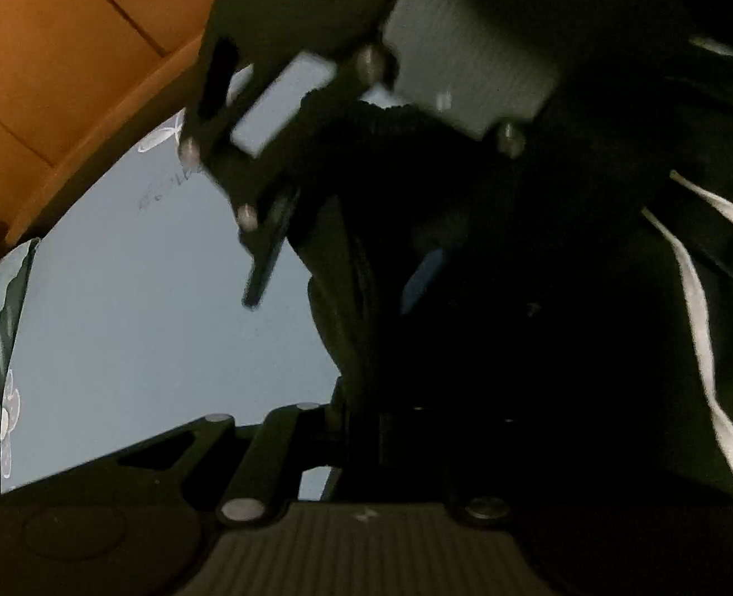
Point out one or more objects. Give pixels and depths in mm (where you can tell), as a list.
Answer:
- black garment [538, 330]
- blue sheet [147, 303]: 316 mm

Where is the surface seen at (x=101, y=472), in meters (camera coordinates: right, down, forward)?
(-0.050, 0.034, 0.062)

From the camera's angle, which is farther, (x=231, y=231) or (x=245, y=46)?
(x=231, y=231)

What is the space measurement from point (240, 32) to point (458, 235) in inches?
2.74

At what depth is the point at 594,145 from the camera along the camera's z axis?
75mm

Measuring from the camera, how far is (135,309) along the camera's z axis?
0.322 metres

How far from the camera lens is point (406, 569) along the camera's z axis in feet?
0.160

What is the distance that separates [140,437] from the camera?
259mm

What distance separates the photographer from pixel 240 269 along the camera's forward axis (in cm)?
27.9

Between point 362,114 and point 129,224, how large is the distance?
0.400m

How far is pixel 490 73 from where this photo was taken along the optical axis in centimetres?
6.9

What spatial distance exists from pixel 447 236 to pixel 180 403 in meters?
0.230

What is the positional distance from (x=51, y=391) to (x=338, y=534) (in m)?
0.457

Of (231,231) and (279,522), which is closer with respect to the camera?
(279,522)

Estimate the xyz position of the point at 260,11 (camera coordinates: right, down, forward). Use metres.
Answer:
(-0.022, -0.060, 0.070)

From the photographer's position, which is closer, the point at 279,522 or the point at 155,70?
the point at 279,522

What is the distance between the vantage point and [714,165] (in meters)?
0.135

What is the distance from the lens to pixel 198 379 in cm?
25.6
